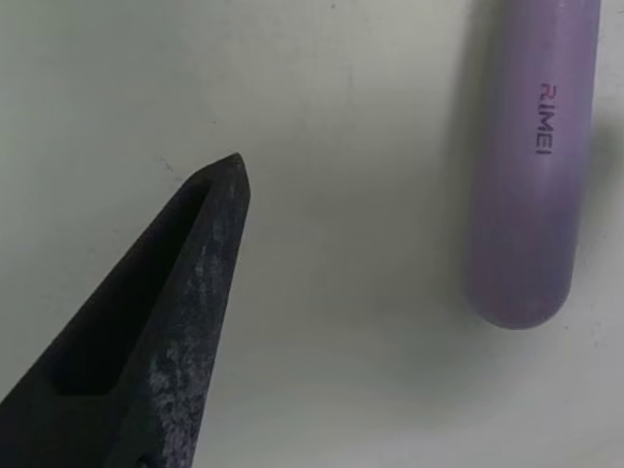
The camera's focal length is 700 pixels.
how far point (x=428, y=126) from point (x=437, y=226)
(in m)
0.023 m
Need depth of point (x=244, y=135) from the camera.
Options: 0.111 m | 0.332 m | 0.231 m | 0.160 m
0.160 m
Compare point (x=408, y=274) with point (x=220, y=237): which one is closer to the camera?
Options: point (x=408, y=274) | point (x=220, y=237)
point (x=220, y=237)
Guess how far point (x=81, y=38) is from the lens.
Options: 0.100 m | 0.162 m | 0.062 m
0.162 m
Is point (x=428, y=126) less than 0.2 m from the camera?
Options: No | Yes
Yes
